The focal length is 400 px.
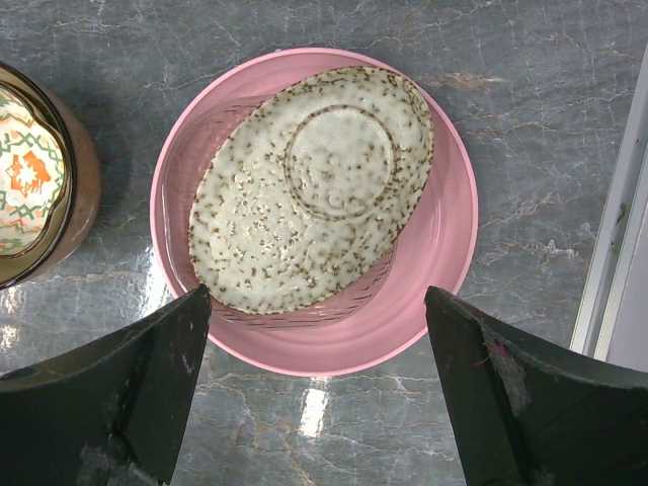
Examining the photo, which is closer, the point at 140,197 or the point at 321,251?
the point at 321,251

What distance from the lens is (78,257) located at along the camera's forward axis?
27.6 cm

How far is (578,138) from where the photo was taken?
0.26 meters

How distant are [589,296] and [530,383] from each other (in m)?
0.23

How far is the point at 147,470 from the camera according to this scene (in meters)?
0.10

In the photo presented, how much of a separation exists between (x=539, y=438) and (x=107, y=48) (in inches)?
12.44

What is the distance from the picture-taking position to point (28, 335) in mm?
282

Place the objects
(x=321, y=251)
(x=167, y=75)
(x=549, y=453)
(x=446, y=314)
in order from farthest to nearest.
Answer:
(x=167, y=75) → (x=321, y=251) → (x=446, y=314) → (x=549, y=453)

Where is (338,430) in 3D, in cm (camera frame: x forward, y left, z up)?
(27.8, -1.2, -13.2)

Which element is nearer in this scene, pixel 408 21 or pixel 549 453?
pixel 549 453

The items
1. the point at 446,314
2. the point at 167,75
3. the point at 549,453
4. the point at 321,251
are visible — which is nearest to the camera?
the point at 549,453

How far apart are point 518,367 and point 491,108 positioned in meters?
0.22

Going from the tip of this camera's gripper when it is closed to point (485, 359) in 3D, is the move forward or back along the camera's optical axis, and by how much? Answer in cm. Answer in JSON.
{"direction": "back", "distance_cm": 5.3}

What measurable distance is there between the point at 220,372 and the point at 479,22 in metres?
0.29

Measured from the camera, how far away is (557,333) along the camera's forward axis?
0.27m

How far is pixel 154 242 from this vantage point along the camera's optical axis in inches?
9.57

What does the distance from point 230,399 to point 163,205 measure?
5.61 inches

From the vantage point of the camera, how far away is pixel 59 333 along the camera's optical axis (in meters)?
0.28

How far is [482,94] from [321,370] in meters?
0.20

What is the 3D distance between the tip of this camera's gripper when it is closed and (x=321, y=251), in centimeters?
9.6

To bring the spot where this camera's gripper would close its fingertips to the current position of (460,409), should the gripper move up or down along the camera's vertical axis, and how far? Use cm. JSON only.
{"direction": "down", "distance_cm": 2.7}

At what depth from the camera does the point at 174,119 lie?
0.27m

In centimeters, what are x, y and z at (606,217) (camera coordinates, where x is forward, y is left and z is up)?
(26.0, -18.9, 1.8)

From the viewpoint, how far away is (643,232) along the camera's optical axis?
0.853ft

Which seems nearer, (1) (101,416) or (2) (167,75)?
(1) (101,416)

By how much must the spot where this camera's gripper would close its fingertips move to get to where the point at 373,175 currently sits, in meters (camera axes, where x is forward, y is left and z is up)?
(0.084, -0.032, 0.061)

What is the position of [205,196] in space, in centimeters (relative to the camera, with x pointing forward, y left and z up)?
(24.8, 7.3, 2.9)
